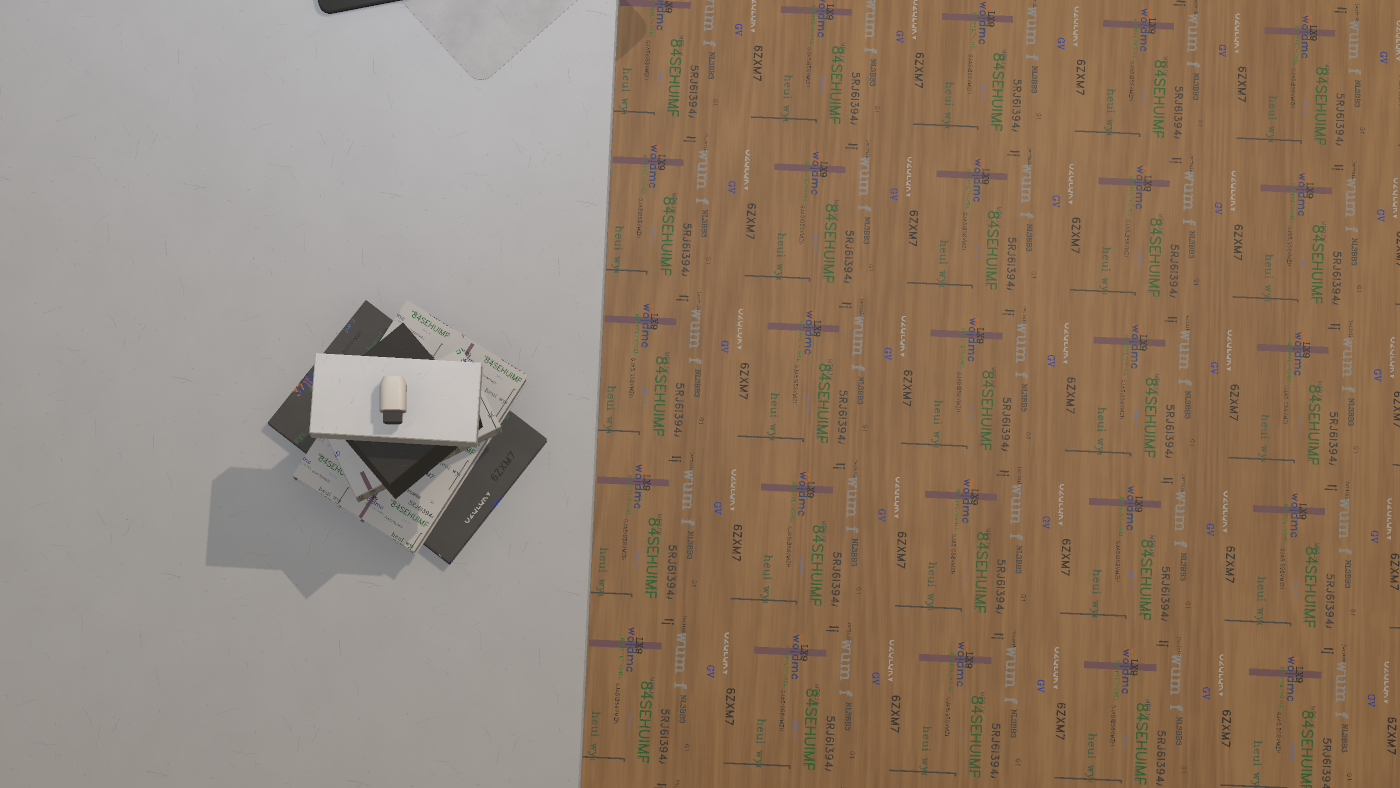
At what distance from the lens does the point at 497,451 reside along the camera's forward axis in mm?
4151

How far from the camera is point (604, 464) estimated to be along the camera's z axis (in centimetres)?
493.8

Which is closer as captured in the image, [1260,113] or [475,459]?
[475,459]

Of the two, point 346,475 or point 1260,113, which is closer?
point 346,475

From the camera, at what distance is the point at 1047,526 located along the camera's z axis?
194.01 inches

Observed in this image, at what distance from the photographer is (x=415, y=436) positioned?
398.4cm

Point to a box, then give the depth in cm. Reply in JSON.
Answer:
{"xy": [429, 400], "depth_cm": 399.0}

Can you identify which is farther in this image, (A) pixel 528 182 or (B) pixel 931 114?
(B) pixel 931 114

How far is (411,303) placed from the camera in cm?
414.8

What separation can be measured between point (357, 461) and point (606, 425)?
877mm

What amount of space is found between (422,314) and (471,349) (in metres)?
0.055

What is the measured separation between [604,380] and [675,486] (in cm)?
13.8

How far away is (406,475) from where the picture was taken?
4024 mm

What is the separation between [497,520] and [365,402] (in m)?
0.223

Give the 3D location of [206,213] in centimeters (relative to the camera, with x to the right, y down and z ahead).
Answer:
(-44.9, -16.4, 420.2)

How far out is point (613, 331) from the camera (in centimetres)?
496.3

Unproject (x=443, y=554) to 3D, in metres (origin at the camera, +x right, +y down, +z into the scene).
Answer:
(-0.230, 0.144, 4.135)

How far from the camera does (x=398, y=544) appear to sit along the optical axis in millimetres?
4135
